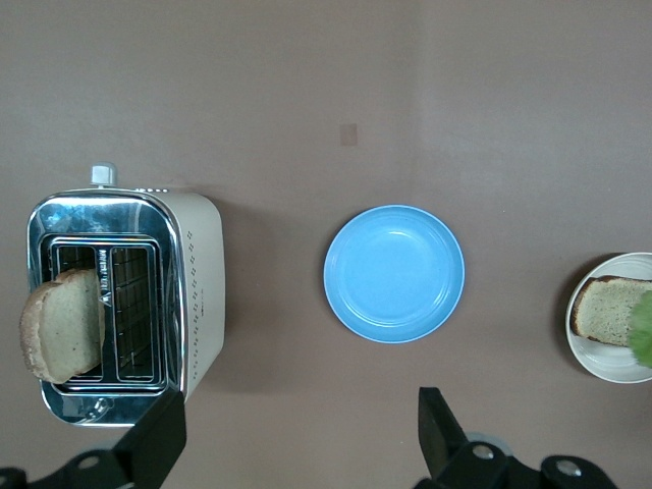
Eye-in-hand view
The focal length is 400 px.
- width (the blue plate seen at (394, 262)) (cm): 20
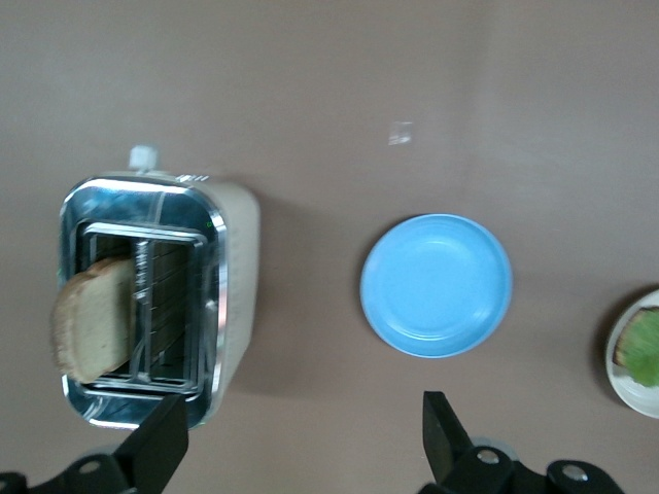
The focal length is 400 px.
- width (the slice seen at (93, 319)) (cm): 8
